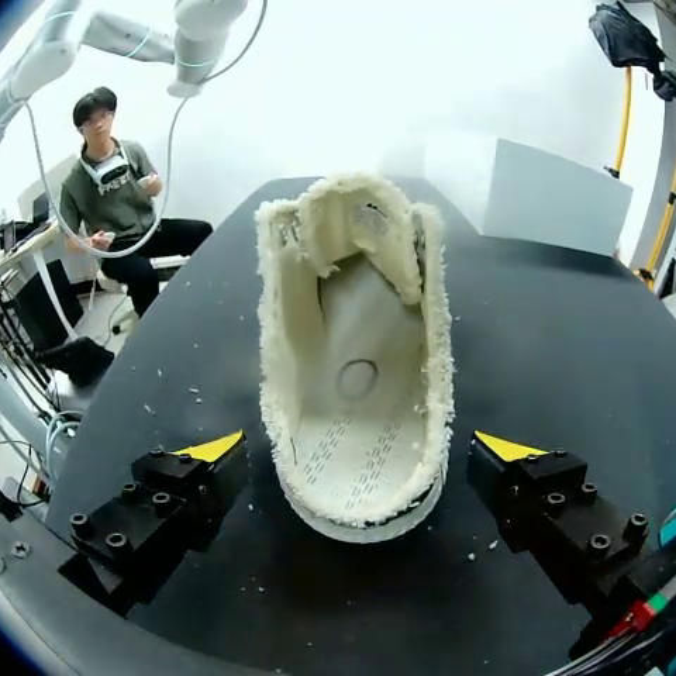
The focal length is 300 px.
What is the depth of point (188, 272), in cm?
28.6
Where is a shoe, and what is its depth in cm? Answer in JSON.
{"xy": [386, 416], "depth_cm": 14.6}
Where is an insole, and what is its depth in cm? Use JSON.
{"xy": [358, 442], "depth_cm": 13.4}
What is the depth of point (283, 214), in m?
0.129
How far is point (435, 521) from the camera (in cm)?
11.6
